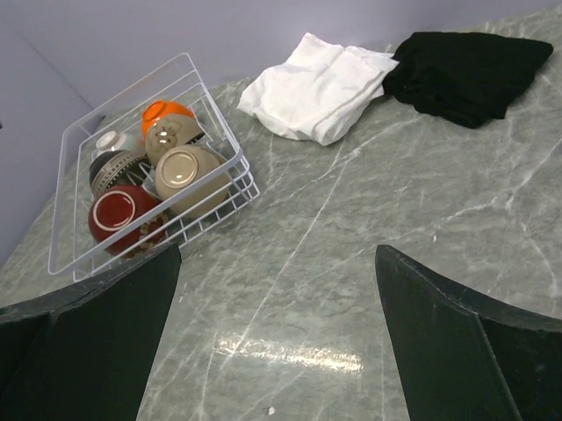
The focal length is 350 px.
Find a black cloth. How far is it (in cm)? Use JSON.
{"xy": [463, 78], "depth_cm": 47.7}
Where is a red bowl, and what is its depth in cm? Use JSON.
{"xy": [121, 203], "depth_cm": 49.4}
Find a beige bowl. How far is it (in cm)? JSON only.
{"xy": [184, 164], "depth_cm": 49.0}
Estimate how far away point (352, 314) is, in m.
0.388
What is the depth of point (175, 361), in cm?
43.9
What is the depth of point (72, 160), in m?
0.915
